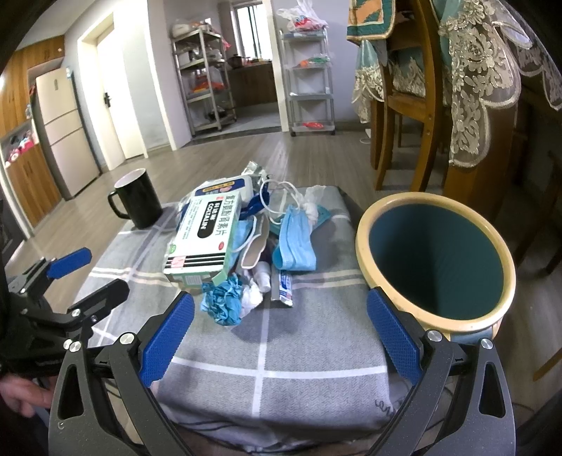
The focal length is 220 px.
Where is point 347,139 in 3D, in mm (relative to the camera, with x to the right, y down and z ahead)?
(462, -651, 1378)

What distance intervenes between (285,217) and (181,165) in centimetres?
148.3

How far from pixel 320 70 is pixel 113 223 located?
1763 mm

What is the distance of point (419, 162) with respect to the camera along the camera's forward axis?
0.453 meters

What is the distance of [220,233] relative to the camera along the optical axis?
0.222 m

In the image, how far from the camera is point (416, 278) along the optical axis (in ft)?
1.312

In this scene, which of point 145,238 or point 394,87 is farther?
point 394,87

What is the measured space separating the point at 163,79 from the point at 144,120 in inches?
18.44

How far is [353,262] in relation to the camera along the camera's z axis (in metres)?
0.272

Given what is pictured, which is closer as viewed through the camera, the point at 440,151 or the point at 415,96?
the point at 415,96

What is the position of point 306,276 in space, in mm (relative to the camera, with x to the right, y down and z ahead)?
(31, 57, 270)

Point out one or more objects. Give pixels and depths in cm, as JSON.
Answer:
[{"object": "bin", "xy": [435, 259], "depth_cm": 35.4}]

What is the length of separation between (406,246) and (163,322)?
416 mm

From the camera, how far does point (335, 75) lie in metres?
1.247

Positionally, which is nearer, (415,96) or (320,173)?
(415,96)

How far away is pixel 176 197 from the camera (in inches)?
40.70

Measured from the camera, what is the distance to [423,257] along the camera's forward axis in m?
0.371

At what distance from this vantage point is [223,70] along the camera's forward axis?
6.925 feet
